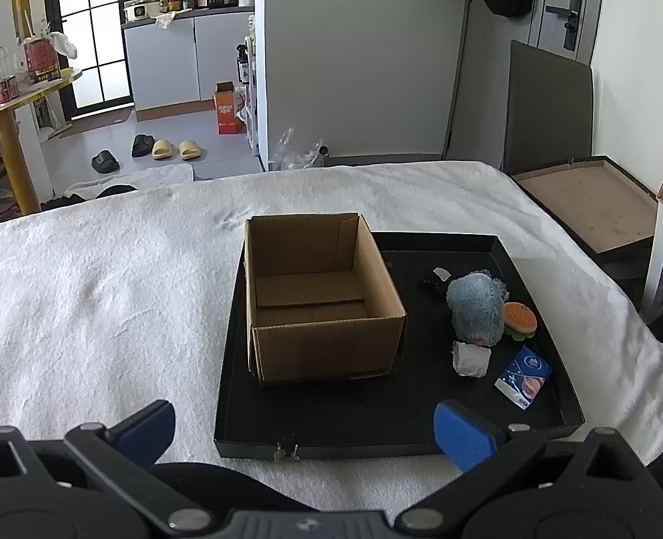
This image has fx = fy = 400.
- Give me the range from the camera to the spot at pixel [481, 533].
- 50 millimetres
- Measure how far the spot at pixel [481, 533] and the spot at pixel [623, 186] are from each other.
- 1090 millimetres
- Need the camera-distance difference: the spot at pixel [600, 161] minus the spot at pixel [167, 509].
- 824 millimetres
